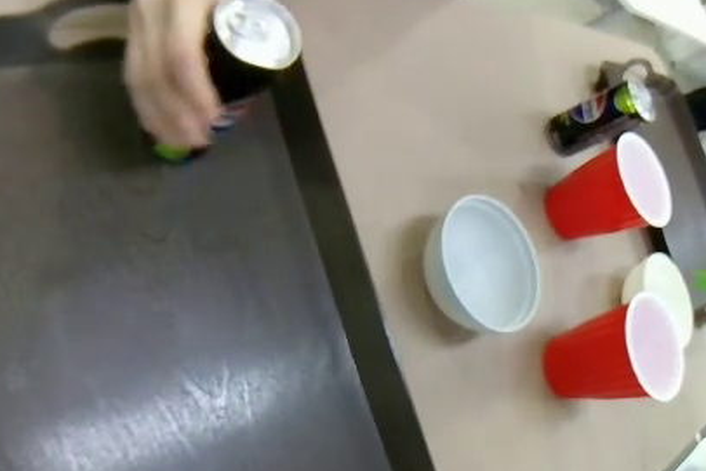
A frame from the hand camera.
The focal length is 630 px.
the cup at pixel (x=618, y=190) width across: 3.1 inches
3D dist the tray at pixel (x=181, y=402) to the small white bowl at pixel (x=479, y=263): 11.4 inches
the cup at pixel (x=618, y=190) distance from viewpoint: 22.3 inches
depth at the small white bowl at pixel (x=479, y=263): 21.9 inches
